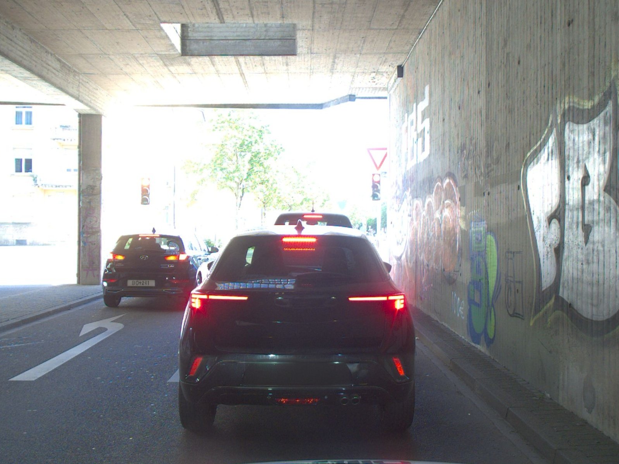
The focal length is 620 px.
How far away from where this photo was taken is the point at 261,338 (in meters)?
4.36

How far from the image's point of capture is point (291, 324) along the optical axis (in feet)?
14.0

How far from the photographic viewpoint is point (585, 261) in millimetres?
4866

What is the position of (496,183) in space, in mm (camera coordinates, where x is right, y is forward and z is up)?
(2146, 7122, 532)

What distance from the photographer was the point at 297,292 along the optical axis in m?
4.28

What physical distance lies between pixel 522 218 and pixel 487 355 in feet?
5.69

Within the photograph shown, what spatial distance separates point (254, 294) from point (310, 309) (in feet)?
1.33

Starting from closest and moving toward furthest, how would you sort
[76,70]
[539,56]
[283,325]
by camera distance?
[283,325]
[539,56]
[76,70]

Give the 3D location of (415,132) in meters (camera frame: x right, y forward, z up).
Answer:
(2.07, 12.11, 1.86)

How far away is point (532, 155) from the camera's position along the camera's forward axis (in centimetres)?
602

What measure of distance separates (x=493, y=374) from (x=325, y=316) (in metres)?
2.84

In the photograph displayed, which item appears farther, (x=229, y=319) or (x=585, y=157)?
(x=585, y=157)

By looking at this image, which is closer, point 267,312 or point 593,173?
point 267,312

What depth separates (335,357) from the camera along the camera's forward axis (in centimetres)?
425

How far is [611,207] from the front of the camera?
444cm

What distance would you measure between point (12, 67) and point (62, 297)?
436 centimetres

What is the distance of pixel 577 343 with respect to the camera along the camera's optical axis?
5016 millimetres

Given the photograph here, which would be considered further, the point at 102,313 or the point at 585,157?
the point at 102,313

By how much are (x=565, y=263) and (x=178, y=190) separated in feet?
191

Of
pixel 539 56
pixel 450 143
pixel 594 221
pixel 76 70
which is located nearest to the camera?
pixel 594 221

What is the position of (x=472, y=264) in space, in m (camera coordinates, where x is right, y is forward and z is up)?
(2.12, 8.08, -0.40)

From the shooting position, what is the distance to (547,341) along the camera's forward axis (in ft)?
18.4

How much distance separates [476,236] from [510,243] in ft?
4.14
